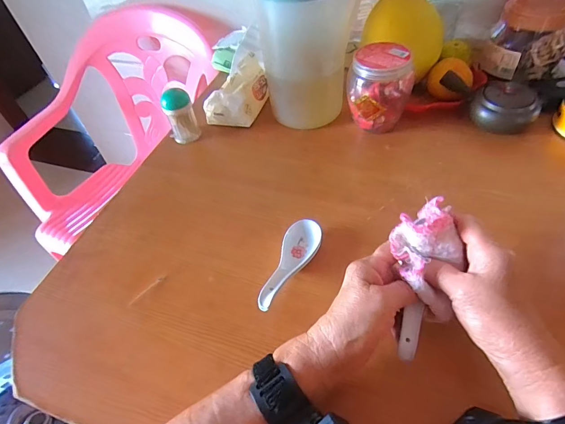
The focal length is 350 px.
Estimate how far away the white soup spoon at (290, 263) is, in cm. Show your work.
Opposite edges: (311, 219), (265, 311)
Physical span parallel to the image plane: about 12.0 cm
Span in pixels = sqrt((311 - 265)^2 + (311 - 219)^2) = 103 px
Depth = focal length * physical span / span in pixels = 350 * 12.0 / 103 = 40.8 cm
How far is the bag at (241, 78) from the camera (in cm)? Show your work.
Opposite edges: (258, 33), (207, 124)
Physical span parallel to the image plane: about 17.6 cm
Span in pixels = sqrt((258 - 207)^2 + (124 - 33)^2) = 104 px
Depth = focal length * physical span / span in pixels = 350 * 17.6 / 104 = 59.2 cm
